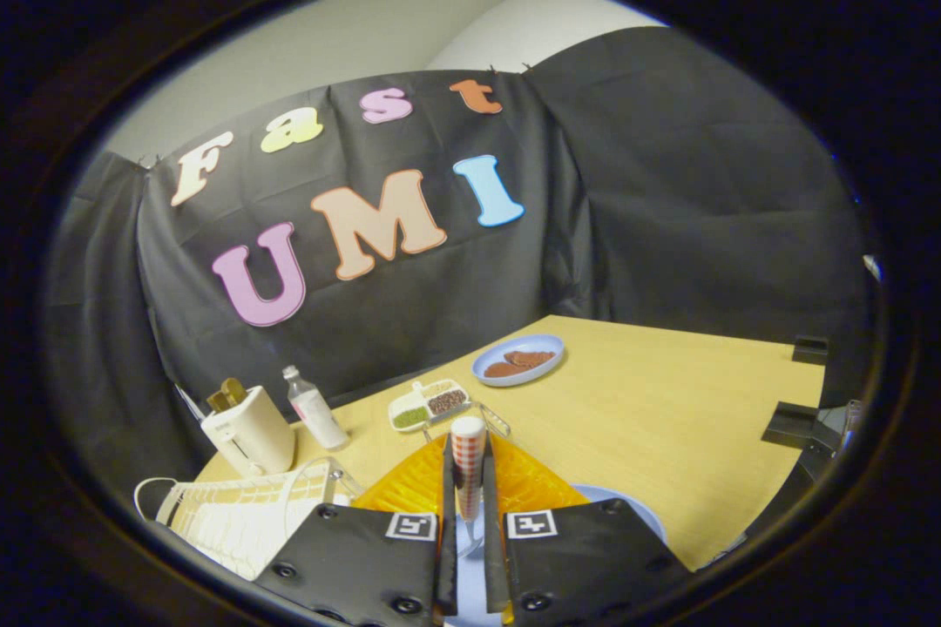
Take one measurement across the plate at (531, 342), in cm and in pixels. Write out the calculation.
Real size ≈ 20.8 cm
Edges: (472, 372), (563, 349)
Size in the image = √((563 − 472)² + (372 − 349)²) = 94 px
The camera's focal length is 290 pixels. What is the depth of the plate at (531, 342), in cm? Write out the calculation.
Depth = focal length × real size / size in the image = 290 × 20.8 / 94 = 64.2 cm
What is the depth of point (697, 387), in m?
0.288
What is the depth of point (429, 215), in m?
0.833
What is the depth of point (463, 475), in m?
0.106
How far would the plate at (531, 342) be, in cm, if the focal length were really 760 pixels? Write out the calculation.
Depth = focal length × real size / size in the image = 760 × 20.8 / 94 = 168.2 cm
